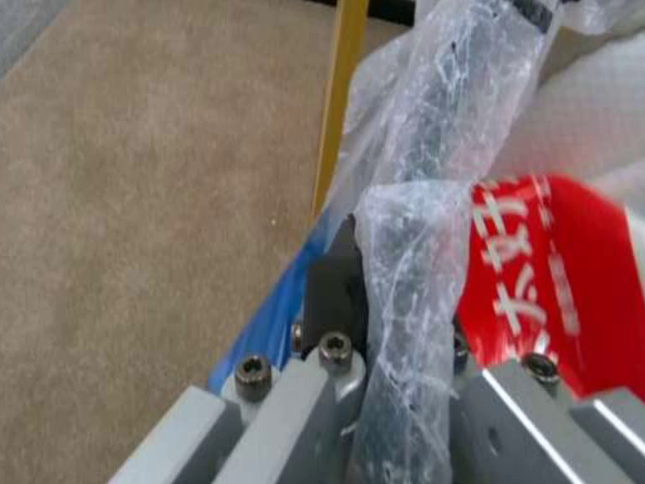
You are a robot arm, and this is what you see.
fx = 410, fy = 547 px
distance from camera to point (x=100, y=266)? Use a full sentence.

The picture puts point (x=100, y=266) at a depth of 535 millimeters.

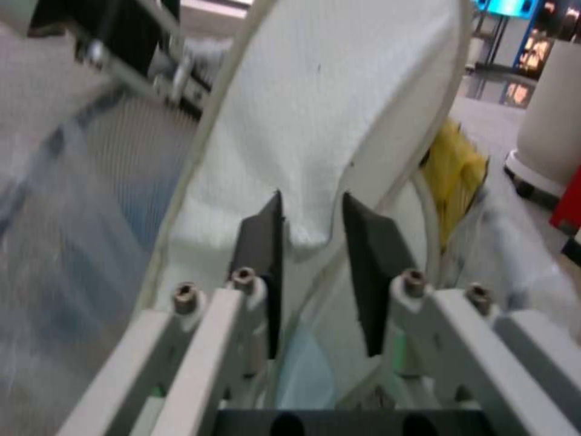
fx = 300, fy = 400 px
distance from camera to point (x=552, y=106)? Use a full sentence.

The picture puts point (x=552, y=106) at a depth of 1253 millimeters.

